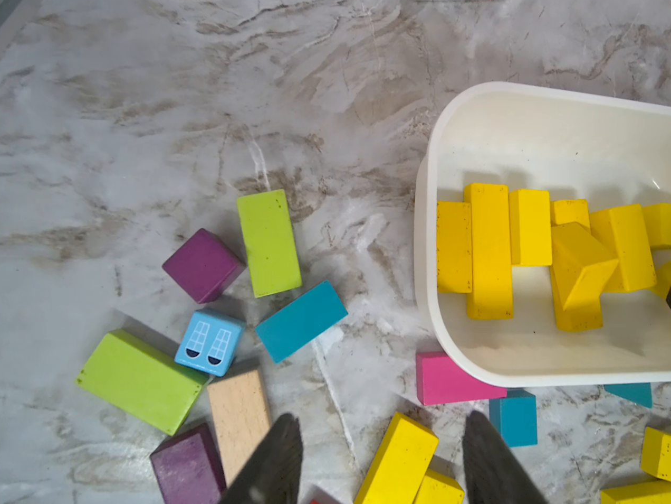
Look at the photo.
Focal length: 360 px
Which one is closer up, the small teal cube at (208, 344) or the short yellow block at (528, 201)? the small teal cube
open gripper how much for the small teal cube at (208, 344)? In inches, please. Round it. roughly 1 in
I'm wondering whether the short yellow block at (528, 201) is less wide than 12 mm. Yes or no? no
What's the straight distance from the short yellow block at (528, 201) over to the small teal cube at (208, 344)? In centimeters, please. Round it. roughly 22 cm
